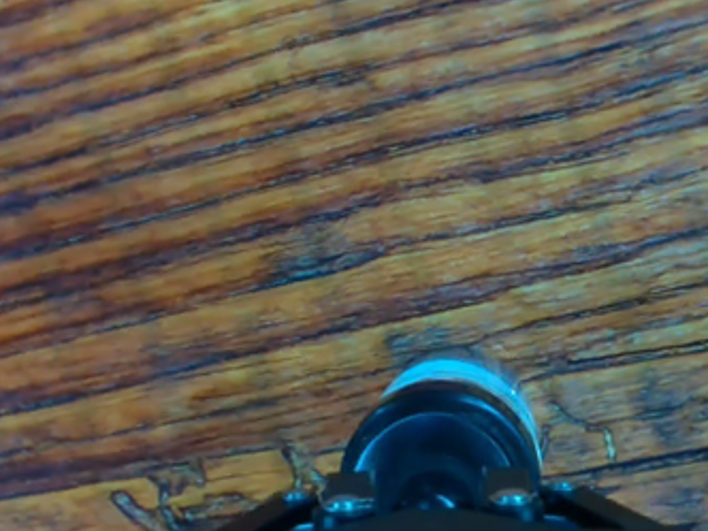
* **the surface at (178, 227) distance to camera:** 17.0 inches
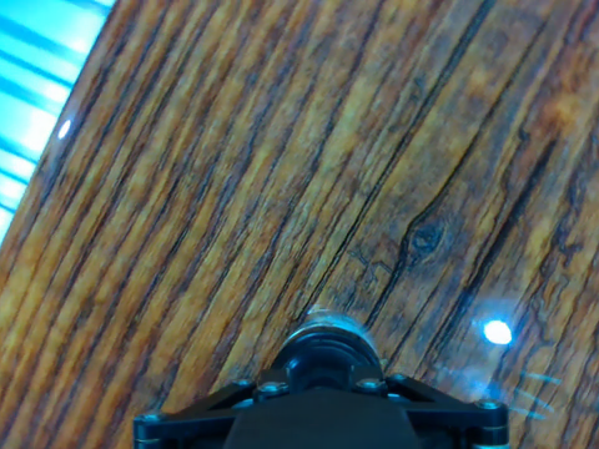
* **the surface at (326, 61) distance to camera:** 16.4 inches
